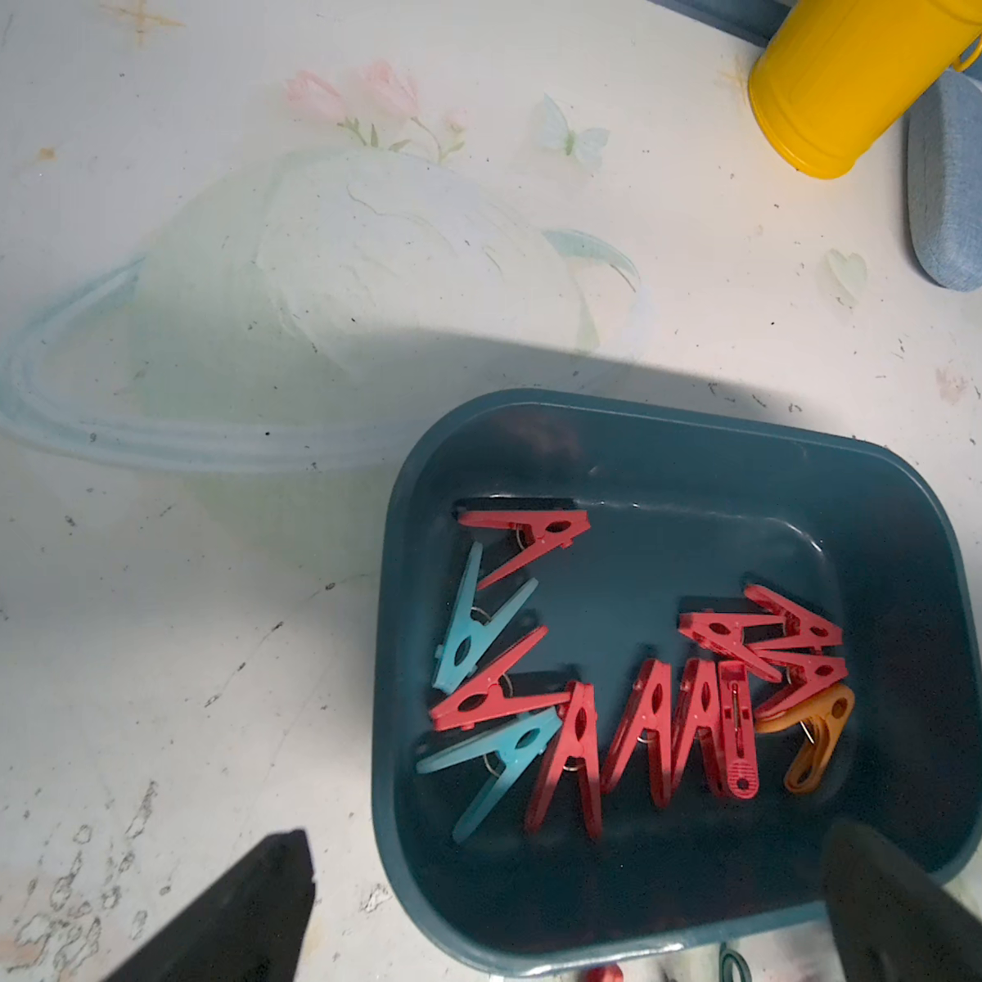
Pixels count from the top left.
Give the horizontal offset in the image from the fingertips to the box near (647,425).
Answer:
My estimate is 3.0 cm right.
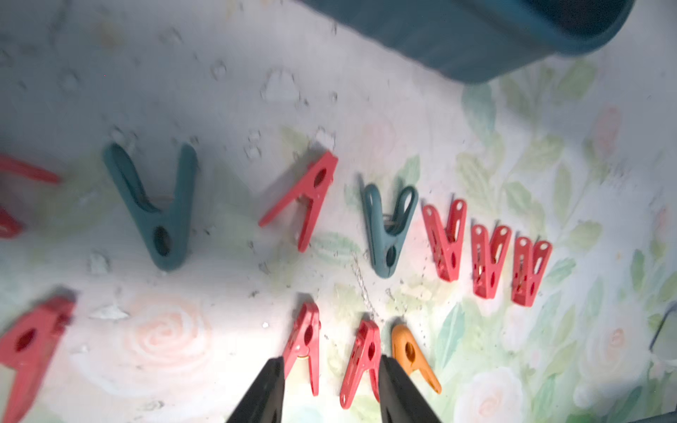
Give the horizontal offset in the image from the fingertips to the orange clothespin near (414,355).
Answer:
My estimate is 5.9 cm right.
